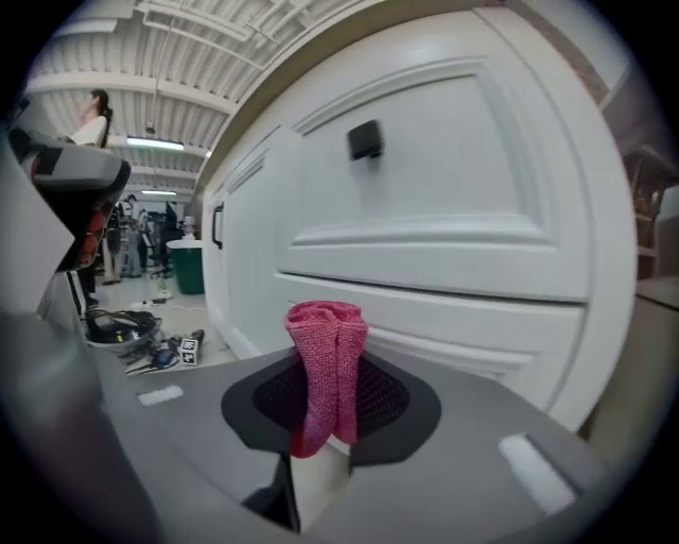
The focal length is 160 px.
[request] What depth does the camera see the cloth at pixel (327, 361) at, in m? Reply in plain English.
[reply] The camera sees the cloth at pixel (327, 361) at a depth of 0.08 meters.
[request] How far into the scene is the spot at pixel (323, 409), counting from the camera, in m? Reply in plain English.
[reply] Along the camera's viewing axis, the spot at pixel (323, 409) is 0.08 meters out.
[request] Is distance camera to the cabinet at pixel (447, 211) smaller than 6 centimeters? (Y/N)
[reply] N
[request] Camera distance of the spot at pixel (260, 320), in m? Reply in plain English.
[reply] From the lens, the spot at pixel (260, 320) is about 0.25 meters away.
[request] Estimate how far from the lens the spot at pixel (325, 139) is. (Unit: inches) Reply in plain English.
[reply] The spot at pixel (325, 139) is at a depth of 6 inches.
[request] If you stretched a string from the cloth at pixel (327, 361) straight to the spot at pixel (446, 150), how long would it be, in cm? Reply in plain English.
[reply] The estimated distance from the spot at pixel (446, 150) to the cloth at pixel (327, 361) is 16 centimeters.
